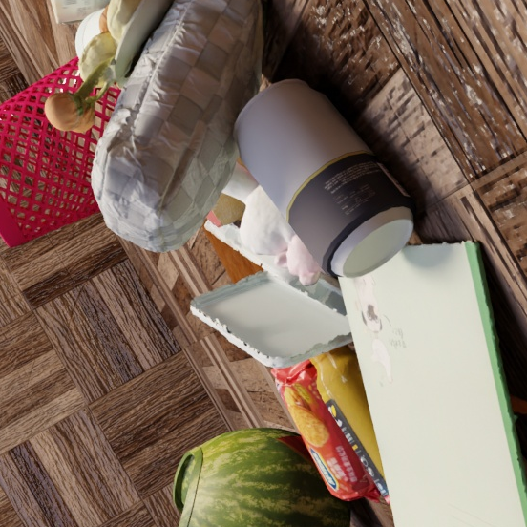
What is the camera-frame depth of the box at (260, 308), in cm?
73.2
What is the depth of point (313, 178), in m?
0.487
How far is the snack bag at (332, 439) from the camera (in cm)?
85.7
